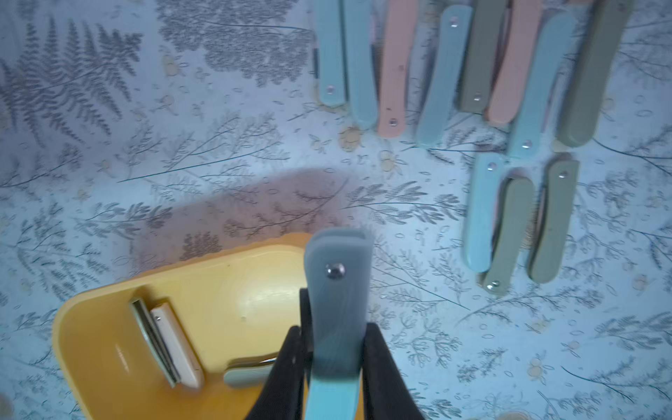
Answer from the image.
whats closer to the camera the laid-out knives at (516, 225) or the pale blue folded fruit knife at (338, 261)
=> the pale blue folded fruit knife
Depth of the surface at (197, 153) from the viewer?
=> 21.2 cm
Where along the depth axis is the surface at (421, 277), counting from the camera?
=> 21.8 cm
Say the depth of the surface at (472, 309).
=> 22.0 cm
Tell me the distance between the camera and the surface at (590, 336).
=> 21.7 cm
Work out how far the laid-out knives at (516, 225) is from the surface at (197, 153).
=> 28.3 cm
